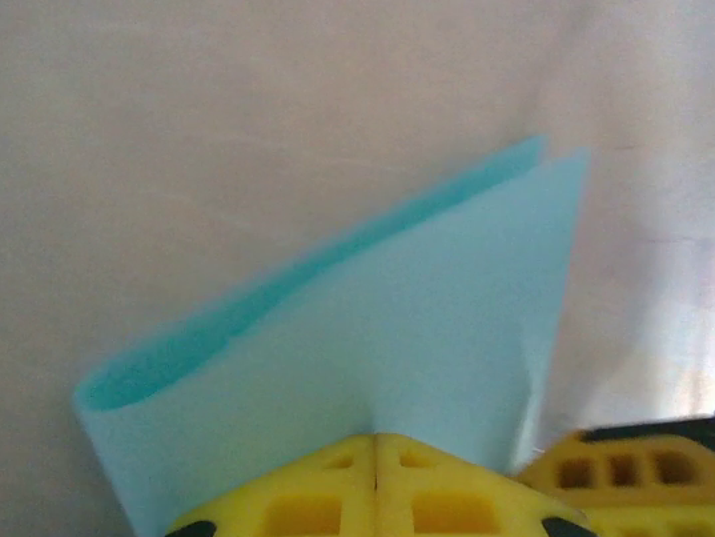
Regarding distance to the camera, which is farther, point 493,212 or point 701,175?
point 701,175

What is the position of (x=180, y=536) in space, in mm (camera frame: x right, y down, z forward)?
(-21, 31, 61)

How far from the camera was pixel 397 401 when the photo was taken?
9.9cm

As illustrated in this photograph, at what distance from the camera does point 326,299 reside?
7.9 cm

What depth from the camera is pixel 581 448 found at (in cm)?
14.2

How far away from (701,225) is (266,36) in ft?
0.77

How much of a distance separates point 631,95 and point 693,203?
97 mm

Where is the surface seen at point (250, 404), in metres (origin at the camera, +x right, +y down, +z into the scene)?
(-0.015, 0.019, 0.074)

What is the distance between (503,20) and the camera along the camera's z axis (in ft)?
0.29

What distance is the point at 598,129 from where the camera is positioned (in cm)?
12.7

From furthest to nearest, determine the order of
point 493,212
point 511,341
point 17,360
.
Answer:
point 511,341 > point 493,212 > point 17,360

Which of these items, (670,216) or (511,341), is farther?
(670,216)

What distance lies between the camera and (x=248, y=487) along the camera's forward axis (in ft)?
0.24

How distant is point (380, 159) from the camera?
3.10 inches

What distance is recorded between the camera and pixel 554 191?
0.12m

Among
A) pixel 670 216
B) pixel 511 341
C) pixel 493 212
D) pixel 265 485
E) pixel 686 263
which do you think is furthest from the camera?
pixel 686 263

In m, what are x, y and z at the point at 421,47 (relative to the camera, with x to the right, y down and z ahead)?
(0.010, -0.033, 0.078)

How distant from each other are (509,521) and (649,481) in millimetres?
85

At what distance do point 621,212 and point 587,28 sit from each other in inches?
2.48

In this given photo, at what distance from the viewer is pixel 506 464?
0.481ft

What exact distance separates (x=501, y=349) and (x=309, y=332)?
6.1 centimetres

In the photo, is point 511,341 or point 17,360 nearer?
point 17,360
